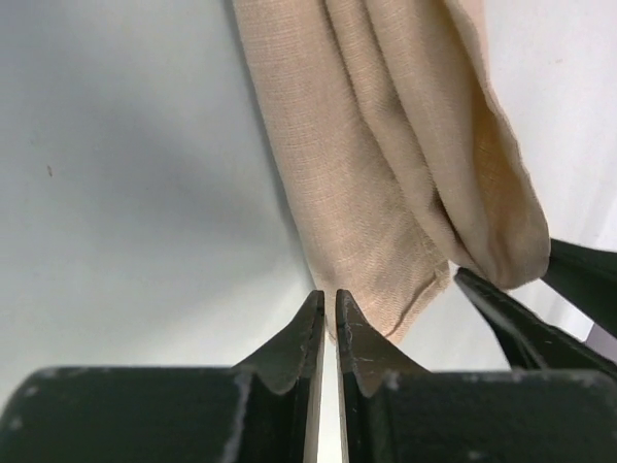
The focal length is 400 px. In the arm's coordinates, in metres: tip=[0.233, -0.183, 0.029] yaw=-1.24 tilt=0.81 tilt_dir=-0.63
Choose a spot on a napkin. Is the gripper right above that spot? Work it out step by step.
Napkin: at (391, 155)
Spot straight below the gripper: (286, 272)
Error right in the image ≈ 0.044 m
Error up in the image ≈ 0.044 m
Image right, in the arm's axes = (cos(yaw), sin(yaw)) = (cos(-1.24), sin(-1.24)) = (0.325, -0.946)
Image up, in the arm's axes = (-sin(yaw), cos(yaw)) = (0.946, 0.325)
Move = error right * image right + error up * image up = 0.044 * (0.325, -0.946) + 0.044 * (0.946, 0.325) = (0.056, -0.027) m
Target = tip + move = (0.233, -0.183) + (0.056, -0.027) = (0.289, -0.210) m
Length of the move = sqrt(0.056^2 + (-0.027)^2) = 0.062 m
Lined up (within 0.02 m)? 0.062 >= 0.02, so no
